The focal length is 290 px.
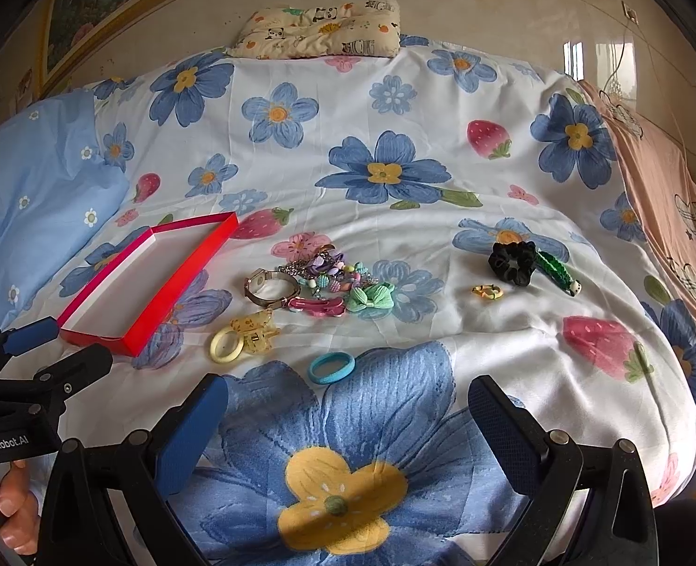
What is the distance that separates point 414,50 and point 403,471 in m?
0.828

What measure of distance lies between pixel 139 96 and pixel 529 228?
1.040 metres

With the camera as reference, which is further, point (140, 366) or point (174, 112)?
point (174, 112)

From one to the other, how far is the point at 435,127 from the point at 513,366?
597 millimetres

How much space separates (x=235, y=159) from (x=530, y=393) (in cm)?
73.7

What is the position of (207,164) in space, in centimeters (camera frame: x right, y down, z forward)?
(-36.1, -30.8, 63.6)

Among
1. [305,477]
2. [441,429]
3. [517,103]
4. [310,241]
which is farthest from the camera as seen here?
[517,103]

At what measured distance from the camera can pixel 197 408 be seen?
80mm

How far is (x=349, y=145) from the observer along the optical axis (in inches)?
24.50

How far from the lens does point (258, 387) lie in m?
0.204

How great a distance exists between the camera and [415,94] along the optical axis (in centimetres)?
57.3

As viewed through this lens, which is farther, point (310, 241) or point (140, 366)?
point (310, 241)

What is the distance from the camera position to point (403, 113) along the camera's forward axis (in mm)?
594

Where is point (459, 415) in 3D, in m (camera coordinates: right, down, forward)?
(0.076, 0.089, 0.170)

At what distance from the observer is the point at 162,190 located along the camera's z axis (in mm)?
650

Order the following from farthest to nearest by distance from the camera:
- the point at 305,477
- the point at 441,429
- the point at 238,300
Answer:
1. the point at 238,300
2. the point at 441,429
3. the point at 305,477

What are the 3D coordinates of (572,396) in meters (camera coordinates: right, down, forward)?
(0.177, 0.087, 0.162)

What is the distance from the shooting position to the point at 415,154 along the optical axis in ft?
2.044

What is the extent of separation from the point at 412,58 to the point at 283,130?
1.231ft

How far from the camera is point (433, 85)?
55.7 cm

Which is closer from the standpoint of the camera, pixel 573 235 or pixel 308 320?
pixel 308 320

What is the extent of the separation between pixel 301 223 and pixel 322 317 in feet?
0.766

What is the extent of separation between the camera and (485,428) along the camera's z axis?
8.9cm
